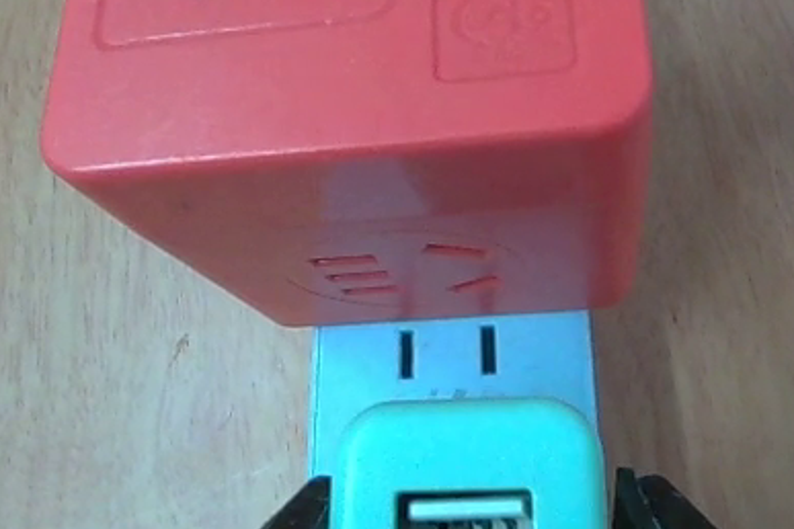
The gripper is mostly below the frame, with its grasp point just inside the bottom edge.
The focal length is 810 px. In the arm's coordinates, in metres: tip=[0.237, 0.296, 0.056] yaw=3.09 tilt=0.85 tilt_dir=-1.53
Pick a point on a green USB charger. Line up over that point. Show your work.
Green USB charger: at (468, 517)
Where the gripper would land: (487, 519)
Gap right in the picture: about 0.001 m
Gap up in the picture: about -0.001 m
Picture right, in the arm's axes = (cos(yaw), sin(yaw)) = (cos(3.09), sin(3.09)) = (-0.999, 0.052)
Picture up, in the arm's axes = (-sin(yaw), cos(yaw)) = (-0.052, -0.999)
Move = gap right * picture right + gap up * picture up = 0.001 * (-0.999, 0.052) + (-0.001) * (-0.052, -0.999) = (-0.001, 0.001) m
Goal = tip + move = (0.237, 0.296) + (-0.001, 0.001) = (0.236, 0.297) m
Distance to move = sqrt((-0.001)^2 + 0.001^2) = 0.001 m
Already lined up (within 0.02 m)? 0.001 < 0.02, so yes
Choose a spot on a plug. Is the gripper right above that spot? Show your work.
Plug: at (491, 357)
Where the gripper would land: (487, 519)
Gap right in the picture: about -0.001 m
Gap up in the picture: about 0.024 m
Picture right, in the arm's axes = (cos(yaw), sin(yaw)) = (cos(3.09), sin(3.09)) = (-0.999, 0.052)
Picture up, in the arm's axes = (-sin(yaw), cos(yaw)) = (-0.052, -0.999)
Move = gap right * picture right + gap up * picture up = -0.001 * (-0.999, 0.052) + 0.024 * (-0.052, -0.999) = (0.000, -0.024) m
Goal = tip + move = (0.237, 0.296) + (0.000, -0.024) = (0.237, 0.272) m
Distance to move = sqrt(0.000^2 + (-0.024)^2) = 0.024 m
Lined up (within 0.02 m)? 0.024 >= 0.02, so no
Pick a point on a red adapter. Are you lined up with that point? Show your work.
Red adapter: at (353, 80)
Where the gripper would land: (487, 519)
Gap right in the picture: about -0.008 m
Gap up in the picture: about 0.036 m
Picture right, in the arm's axes = (cos(yaw), sin(yaw)) = (cos(3.09), sin(3.09)) = (-0.999, 0.052)
Picture up, in the arm's axes = (-sin(yaw), cos(yaw)) = (-0.052, -0.999)
Move = gap right * picture right + gap up * picture up = -0.008 * (-0.999, 0.052) + 0.036 * (-0.052, -0.999) = (0.006, -0.036) m
Goal = tip + move = (0.237, 0.296) + (0.006, -0.036) = (0.243, 0.260) m
Distance to move = sqrt(0.006^2 + (-0.036)^2) = 0.036 m
Lined up (within 0.02 m)? 0.036 >= 0.02, so no
